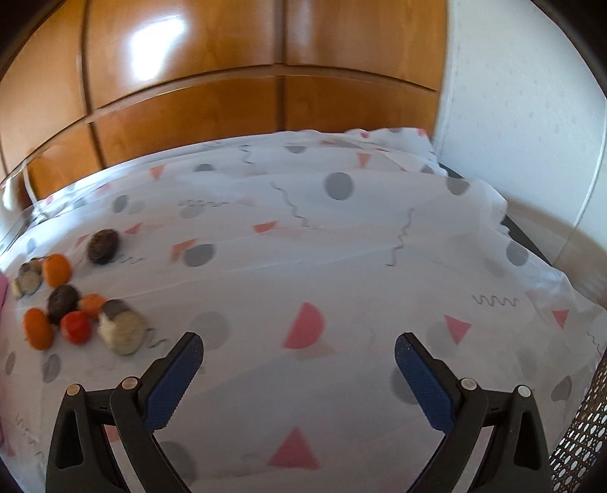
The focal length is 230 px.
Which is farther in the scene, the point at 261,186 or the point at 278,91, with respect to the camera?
the point at 278,91

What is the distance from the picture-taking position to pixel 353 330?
0.148 meters

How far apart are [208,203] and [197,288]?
0.441ft

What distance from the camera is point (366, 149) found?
33.4 cm

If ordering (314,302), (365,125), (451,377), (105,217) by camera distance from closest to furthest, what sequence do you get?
(451,377) → (314,302) → (105,217) → (365,125)

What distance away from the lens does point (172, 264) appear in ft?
0.620

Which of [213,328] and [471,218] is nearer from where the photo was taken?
[213,328]

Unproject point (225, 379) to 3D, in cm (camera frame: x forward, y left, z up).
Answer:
(12.2, 4.4, -6.9)

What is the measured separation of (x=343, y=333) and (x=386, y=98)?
1.593 ft

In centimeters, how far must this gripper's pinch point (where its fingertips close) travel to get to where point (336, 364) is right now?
3.3

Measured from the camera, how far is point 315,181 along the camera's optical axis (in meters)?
0.238

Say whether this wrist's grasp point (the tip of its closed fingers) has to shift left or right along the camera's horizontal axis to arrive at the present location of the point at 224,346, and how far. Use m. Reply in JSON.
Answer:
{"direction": "left", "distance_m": 0.049}

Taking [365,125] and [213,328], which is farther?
[365,125]

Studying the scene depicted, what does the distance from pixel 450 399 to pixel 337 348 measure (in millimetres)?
88

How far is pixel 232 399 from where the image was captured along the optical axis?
0.113 metres

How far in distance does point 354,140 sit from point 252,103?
199mm

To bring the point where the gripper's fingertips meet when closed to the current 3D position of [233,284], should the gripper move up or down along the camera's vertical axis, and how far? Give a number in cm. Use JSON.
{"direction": "up", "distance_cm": 2.1}

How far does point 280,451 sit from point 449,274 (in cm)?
19.5

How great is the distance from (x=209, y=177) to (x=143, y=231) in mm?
113

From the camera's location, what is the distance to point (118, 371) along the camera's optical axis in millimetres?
114

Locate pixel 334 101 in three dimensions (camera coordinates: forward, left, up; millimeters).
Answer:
(370, -71, 319)

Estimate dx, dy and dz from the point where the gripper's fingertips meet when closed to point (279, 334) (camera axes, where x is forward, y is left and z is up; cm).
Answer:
(1.7, 1.3, -0.9)

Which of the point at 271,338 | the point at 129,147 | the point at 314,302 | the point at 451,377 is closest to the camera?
the point at 451,377

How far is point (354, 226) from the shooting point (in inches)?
8.92

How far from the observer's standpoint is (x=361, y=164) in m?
0.316

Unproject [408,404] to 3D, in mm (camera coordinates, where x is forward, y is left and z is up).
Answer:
(109, -65, -83)

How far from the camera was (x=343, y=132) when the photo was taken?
42.3cm
